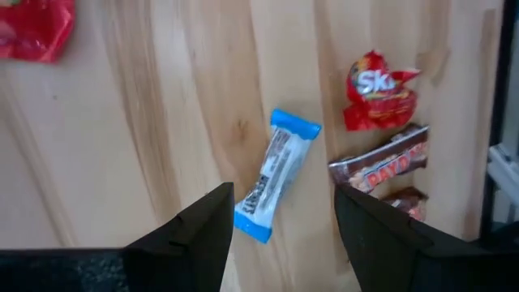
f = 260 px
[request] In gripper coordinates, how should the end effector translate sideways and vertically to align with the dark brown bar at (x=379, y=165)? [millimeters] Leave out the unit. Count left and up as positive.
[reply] -80, -26
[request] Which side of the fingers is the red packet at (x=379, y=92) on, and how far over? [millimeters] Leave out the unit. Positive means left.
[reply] -68
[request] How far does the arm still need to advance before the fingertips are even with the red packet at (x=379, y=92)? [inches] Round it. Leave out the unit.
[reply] 3
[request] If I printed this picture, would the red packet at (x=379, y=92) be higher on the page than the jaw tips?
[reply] yes
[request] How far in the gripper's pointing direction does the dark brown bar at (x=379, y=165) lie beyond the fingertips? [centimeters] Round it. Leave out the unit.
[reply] 9
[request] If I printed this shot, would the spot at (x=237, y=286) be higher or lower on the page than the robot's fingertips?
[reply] lower
